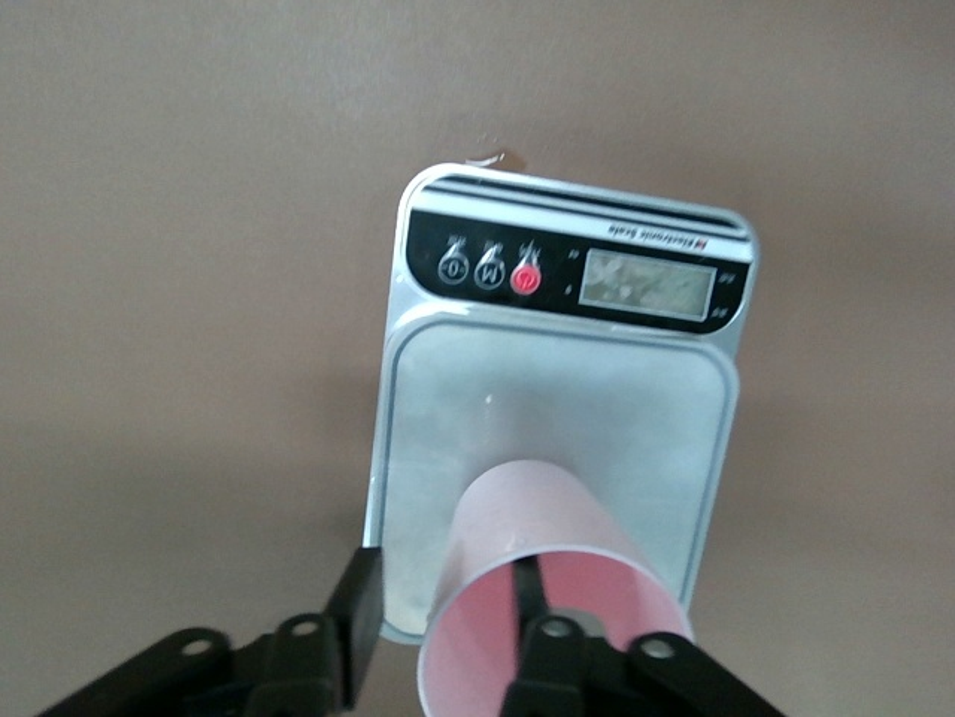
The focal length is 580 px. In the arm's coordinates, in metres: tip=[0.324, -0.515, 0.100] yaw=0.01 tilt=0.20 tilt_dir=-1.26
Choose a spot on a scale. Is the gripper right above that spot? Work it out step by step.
Scale: at (564, 324)
Spot straight below the gripper: (445, 583)
Error right in the image: about 0.049 m
Error up in the image: about 0.056 m
Image right, in the arm's axes = (cos(yaw), sin(yaw)) = (cos(0.01), sin(0.01)) = (1.000, 0.010)
Image up, in the arm's axes = (-sin(yaw), cos(yaw)) = (-0.010, 1.000)
Move = error right * image right + error up * image up = 0.049 * (1.000, 0.010) + 0.056 * (-0.010, 1.000) = (0.048, 0.056) m
New position = tip + move = (0.324, -0.515) + (0.048, 0.056) = (0.372, -0.459) m
Length of the move = sqrt(0.048^2 + 0.056^2) = 0.074 m
Lined up (within 0.02 m)? 0.074 >= 0.02, so no
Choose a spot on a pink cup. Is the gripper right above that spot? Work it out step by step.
Pink cup: at (525, 508)
Spot straight below the gripper: (445, 583)
Error right in the image: about 0.025 m
Error up in the image: about 0.013 m
Image right, in the arm's axes = (cos(yaw), sin(yaw)) = (cos(0.01), sin(0.01)) = (1.000, 0.010)
Image up, in the arm's axes = (-sin(yaw), cos(yaw)) = (-0.010, 1.000)
Move = error right * image right + error up * image up = 0.025 * (1.000, 0.010) + 0.013 * (-0.010, 1.000) = (0.025, 0.013) m
New position = tip + move = (0.324, -0.515) + (0.025, 0.013) = (0.349, -0.502) m
Length of the move = sqrt(0.025^2 + 0.013^2) = 0.028 m
Lined up (within 0.02 m)? 0.028 >= 0.02, so no
